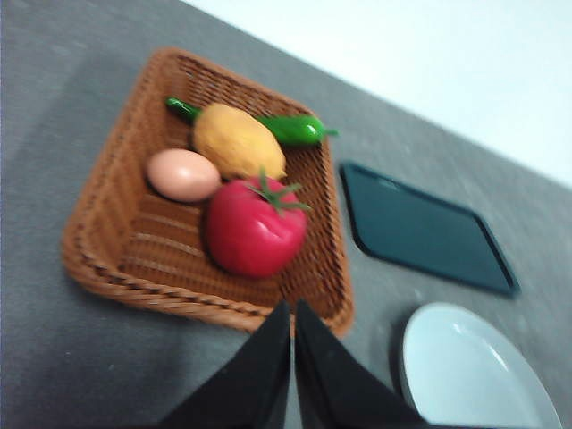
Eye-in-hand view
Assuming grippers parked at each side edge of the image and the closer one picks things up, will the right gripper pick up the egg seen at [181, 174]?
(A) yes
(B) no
B
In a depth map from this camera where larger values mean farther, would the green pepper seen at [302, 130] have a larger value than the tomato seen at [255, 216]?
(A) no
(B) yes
B
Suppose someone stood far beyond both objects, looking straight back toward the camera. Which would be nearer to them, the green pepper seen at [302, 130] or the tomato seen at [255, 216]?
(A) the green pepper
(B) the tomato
A
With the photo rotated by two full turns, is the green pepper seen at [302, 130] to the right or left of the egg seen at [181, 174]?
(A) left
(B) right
B
